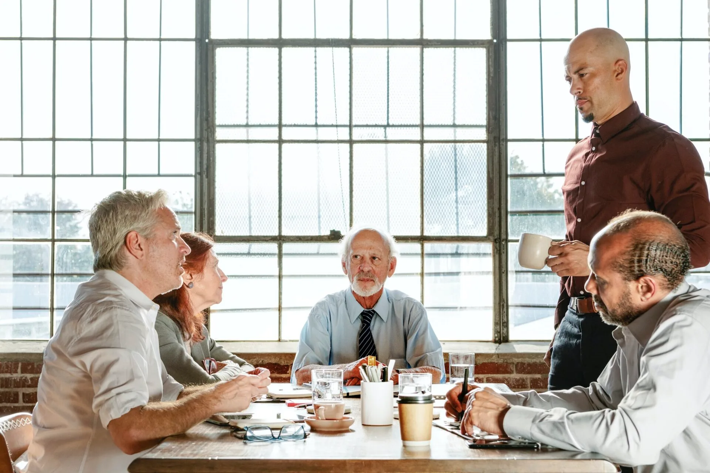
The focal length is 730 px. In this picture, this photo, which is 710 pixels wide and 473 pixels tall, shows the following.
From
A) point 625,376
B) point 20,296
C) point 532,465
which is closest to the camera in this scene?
point 532,465

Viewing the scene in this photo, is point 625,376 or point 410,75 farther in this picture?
point 410,75

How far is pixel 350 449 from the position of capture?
1.50m

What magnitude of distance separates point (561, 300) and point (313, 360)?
1.02 metres

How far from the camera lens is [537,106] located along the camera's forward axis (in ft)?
13.9

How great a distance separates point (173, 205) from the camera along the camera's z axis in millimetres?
4180

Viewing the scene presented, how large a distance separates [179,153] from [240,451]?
3.00m

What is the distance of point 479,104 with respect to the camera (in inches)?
168

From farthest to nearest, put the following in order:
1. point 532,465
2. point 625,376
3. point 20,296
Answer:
1. point 20,296
2. point 625,376
3. point 532,465

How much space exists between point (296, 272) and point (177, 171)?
0.90 m

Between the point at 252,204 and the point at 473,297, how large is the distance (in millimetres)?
1382

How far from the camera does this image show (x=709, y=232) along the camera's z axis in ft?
7.36

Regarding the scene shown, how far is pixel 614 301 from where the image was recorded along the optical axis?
1.64 meters

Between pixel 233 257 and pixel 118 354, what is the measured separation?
263 cm

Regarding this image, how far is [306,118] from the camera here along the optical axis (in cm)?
424

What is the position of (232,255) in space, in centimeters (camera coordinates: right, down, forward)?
(-71, 11, 423)

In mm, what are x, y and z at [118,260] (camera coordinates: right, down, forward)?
(-612, 63, 1893)

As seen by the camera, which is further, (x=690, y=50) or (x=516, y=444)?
(x=690, y=50)

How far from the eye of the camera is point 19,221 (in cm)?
421

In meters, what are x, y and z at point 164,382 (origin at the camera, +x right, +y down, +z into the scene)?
(-0.54, 0.41, 2.07)

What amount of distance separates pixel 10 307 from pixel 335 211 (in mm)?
1941

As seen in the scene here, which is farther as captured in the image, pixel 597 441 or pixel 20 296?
pixel 20 296

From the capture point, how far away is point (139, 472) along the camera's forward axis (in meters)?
1.39
